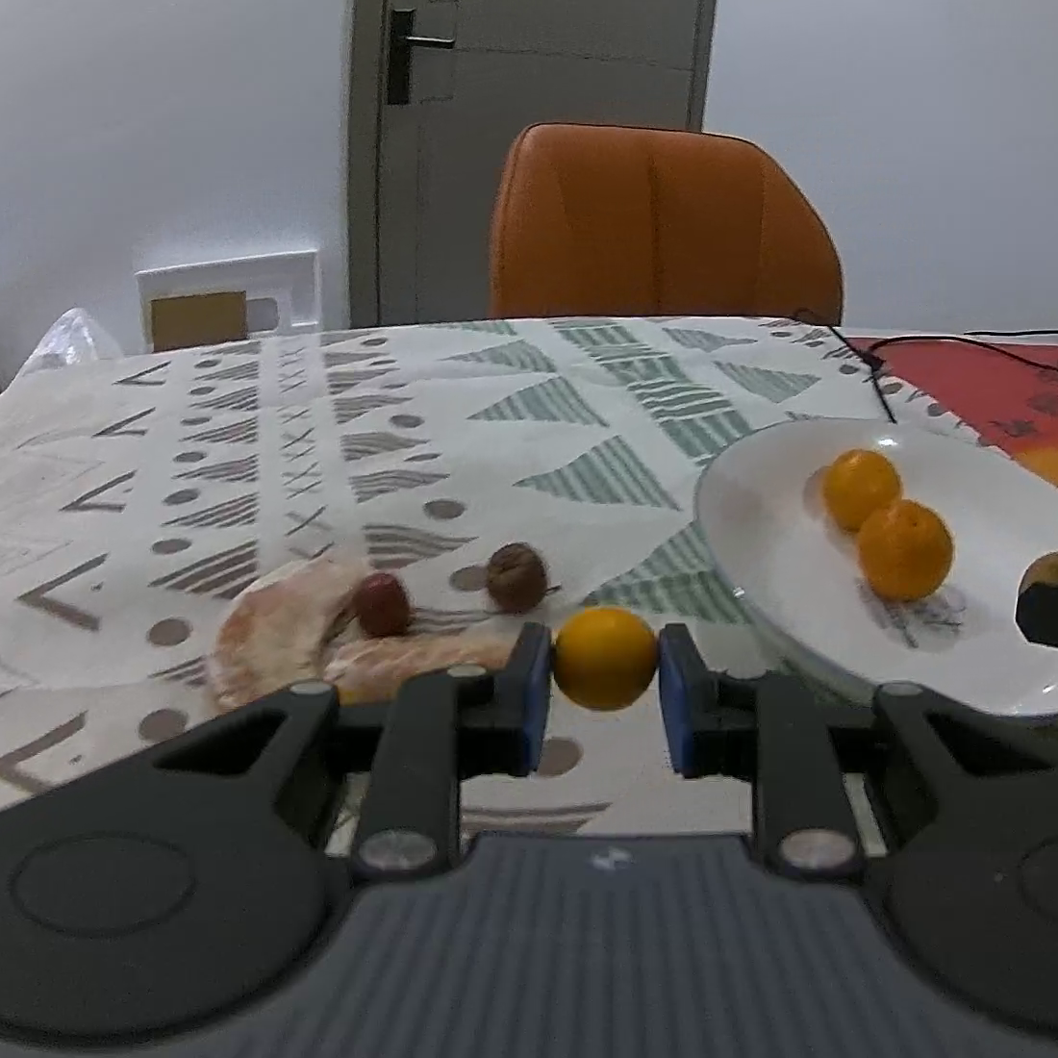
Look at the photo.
If this photo were flipped left to right, would the orange at (901, 542) appear to the left or right of the brown fruit at (516, 573)?
(A) right (B) left
(B) left
Does moving the plate at (778, 551) to the image centre require increasing its x-coordinate?
(A) no (B) yes
(A) no
If one sentence says the plate at (778, 551) is not left of centre and another says the plate at (778, 551) is not right of centre, which sentence is correct, the first or the second?
(A) the first (B) the second
(A) the first
Suppose the orange at (901, 542) and a cup placed at the exact middle of the image trade positions. Which way does the cup travel, left or right?
(A) left (B) right
(B) right
